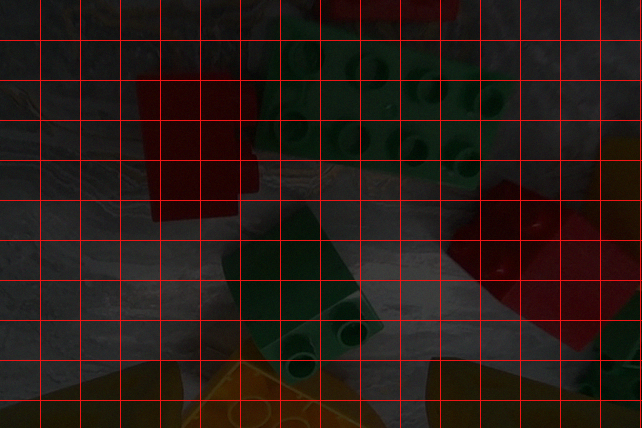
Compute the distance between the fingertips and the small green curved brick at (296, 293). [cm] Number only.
3.4
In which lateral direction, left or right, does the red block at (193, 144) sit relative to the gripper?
left
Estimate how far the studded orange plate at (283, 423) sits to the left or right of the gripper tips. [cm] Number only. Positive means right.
-0.6
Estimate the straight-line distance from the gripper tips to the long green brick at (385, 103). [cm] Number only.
6.8
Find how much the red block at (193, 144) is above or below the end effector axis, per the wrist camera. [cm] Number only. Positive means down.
-4.2
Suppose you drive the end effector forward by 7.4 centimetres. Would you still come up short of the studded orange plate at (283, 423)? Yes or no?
No
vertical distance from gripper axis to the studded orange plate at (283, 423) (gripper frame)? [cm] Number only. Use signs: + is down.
5.3
